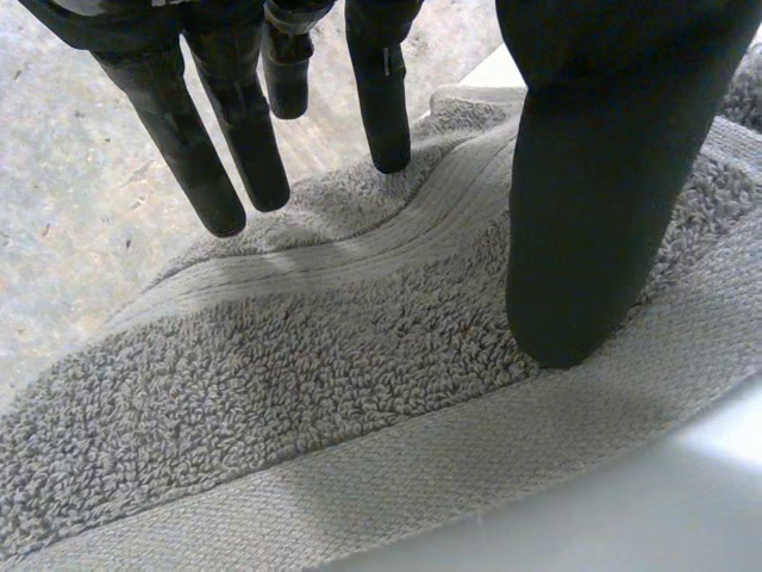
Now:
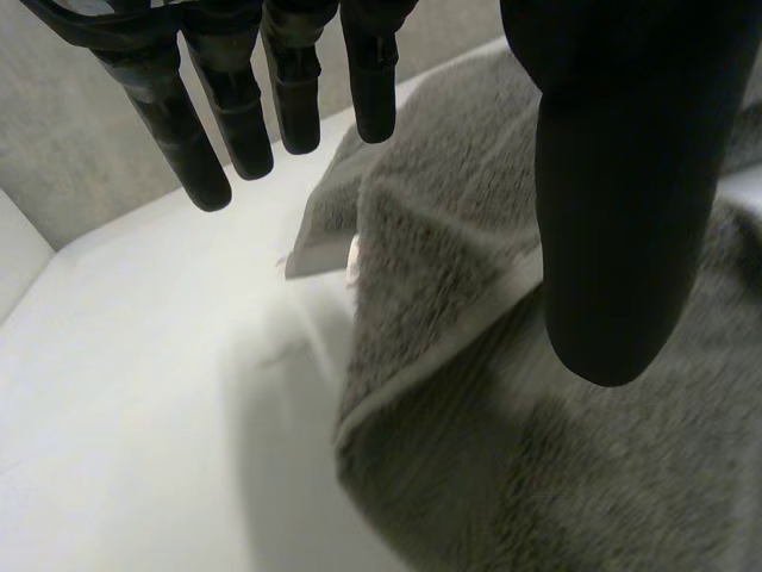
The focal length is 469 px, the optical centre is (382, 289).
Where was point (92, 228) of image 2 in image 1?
out of view
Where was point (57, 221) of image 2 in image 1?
out of view
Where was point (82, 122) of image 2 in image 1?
out of view
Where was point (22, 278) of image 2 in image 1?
out of view
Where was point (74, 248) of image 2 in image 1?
out of view
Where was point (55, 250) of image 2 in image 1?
out of view
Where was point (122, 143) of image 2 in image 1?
out of view
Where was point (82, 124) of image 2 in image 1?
out of view
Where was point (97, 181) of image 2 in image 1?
out of view
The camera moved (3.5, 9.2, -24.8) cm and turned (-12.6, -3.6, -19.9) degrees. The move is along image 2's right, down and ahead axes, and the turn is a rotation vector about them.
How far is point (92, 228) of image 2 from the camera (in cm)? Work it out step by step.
In image 1: out of view, so can't triangulate
Estimated depth: about 68.9 cm
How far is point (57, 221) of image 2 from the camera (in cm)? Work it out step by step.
In image 1: out of view, so can't triangulate
Estimated depth: about 67.1 cm
